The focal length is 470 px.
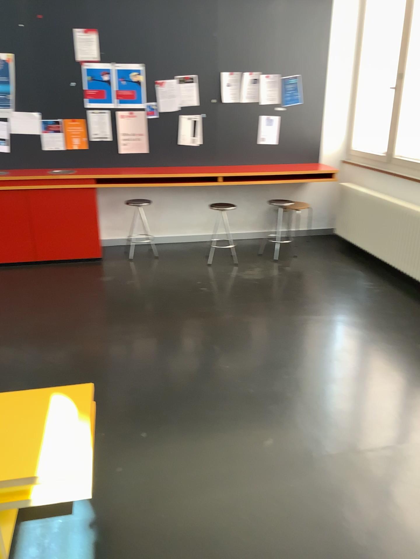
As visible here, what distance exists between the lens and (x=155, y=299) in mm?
3928

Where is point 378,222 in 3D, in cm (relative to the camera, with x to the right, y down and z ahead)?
(167, -50, 461)

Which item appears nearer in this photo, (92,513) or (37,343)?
(92,513)

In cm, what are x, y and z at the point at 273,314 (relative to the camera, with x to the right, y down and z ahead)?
(50, 32, 365)

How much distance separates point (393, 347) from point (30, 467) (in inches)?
97.3

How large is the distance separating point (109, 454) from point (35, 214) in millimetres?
3082

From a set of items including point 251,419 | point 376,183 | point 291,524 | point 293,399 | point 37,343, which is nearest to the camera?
point 291,524

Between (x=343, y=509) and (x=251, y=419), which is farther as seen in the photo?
(x=251, y=419)

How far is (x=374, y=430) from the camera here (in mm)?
2369

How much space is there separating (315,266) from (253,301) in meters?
1.12

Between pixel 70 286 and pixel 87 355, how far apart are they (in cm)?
129

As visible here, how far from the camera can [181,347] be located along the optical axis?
318cm

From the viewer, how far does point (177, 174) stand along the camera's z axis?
477 cm

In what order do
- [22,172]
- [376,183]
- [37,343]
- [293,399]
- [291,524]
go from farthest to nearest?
[376,183] → [22,172] → [37,343] → [293,399] → [291,524]

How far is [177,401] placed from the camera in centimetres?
260

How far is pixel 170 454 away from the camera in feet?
7.22

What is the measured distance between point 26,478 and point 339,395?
5.71ft

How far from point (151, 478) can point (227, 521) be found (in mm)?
399

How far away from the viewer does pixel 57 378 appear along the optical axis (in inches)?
110

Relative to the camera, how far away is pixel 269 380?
2.80 meters

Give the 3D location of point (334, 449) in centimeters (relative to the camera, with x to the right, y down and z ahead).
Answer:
(60, 84, 223)

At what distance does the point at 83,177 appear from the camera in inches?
181

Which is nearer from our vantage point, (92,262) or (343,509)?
(343,509)
